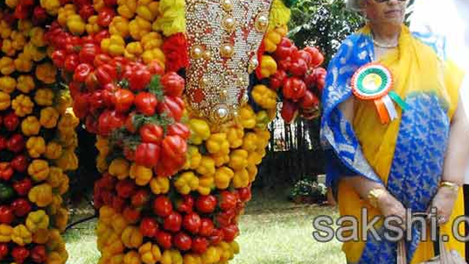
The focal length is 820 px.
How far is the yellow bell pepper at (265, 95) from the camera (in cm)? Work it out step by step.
Endpoints: (251, 97), (277, 97)
True span ≈ 7.6 cm
Span in pixels = 277 - 251 = 26 px
Depth = focal length × true span / span in pixels = 820 × 7.6 / 26 = 239.7 cm
